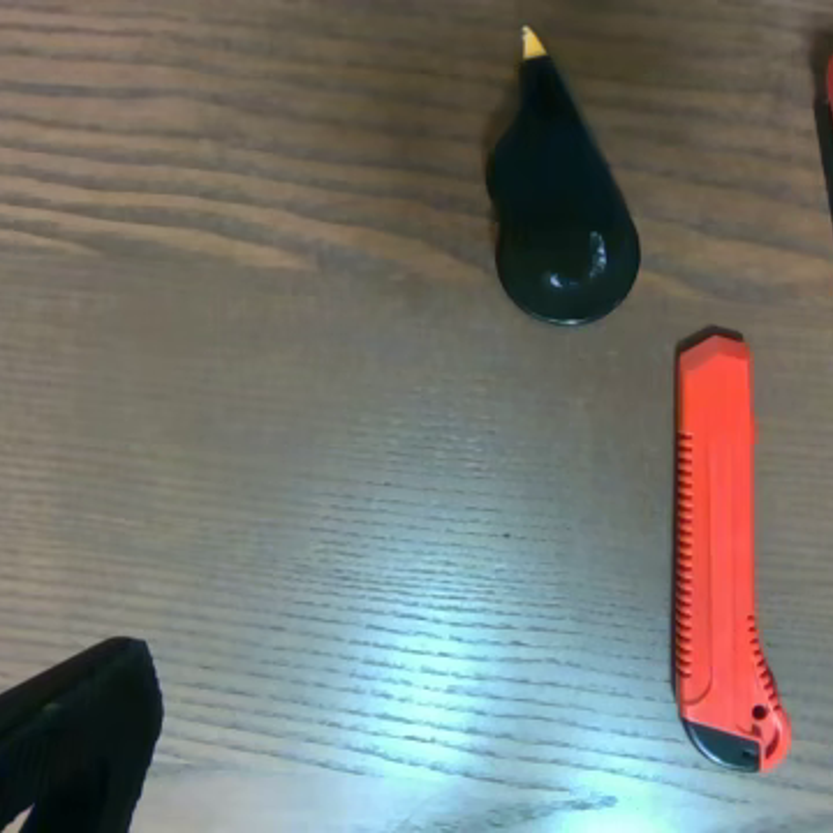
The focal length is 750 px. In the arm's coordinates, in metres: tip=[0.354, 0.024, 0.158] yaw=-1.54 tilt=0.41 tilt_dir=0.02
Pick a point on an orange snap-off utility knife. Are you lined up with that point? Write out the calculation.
Orange snap-off utility knife: pixel (734, 716)
Where the gripper would land: (496, 489)
Error right in the image ≈ 0.082 m
Error up in the image ≈ -0.075 m
Image right, in the arm's axes = (cos(yaw), sin(yaw)) = (cos(-1.54), sin(-1.54)) = (0.031, -1.000)
Image up, in the arm's axes = (-sin(yaw), cos(yaw)) = (1.000, 0.031)
Move = error right * image right + error up * image up = 0.082 * (0.031, -1.000) + (-0.075) * (1.000, 0.031) = (-0.072, -0.084) m
New position = tip + move = (0.354, 0.024) + (-0.072, -0.084) = (0.282, -0.060) m
Distance to move = sqrt((-0.072)^2 + (-0.084)^2) = 0.111 m
Lined up (within 0.02 m)? 0.111 >= 0.02, so no
